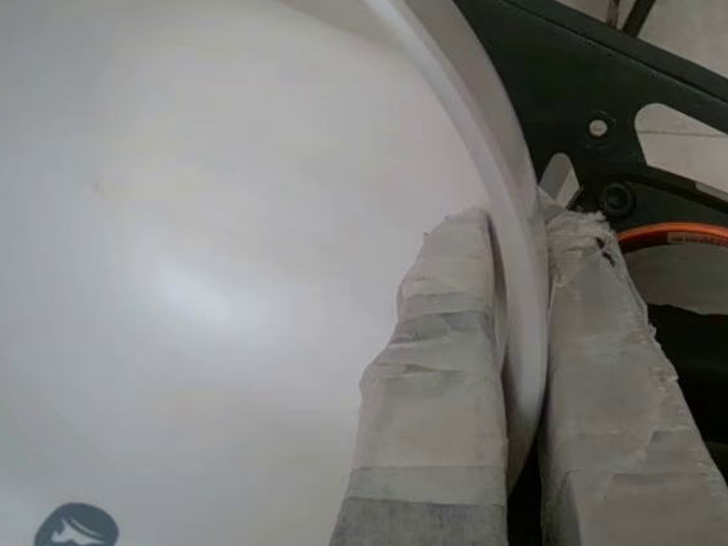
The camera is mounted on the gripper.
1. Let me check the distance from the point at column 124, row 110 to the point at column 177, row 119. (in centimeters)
1.1 centimeters.
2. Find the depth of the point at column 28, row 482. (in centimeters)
19.5 centimeters.
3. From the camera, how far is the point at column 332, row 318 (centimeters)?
19.3 centimeters.
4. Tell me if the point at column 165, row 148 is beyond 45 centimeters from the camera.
No.
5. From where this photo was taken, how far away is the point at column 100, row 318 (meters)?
0.200 meters.
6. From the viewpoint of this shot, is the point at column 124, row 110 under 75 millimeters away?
No.
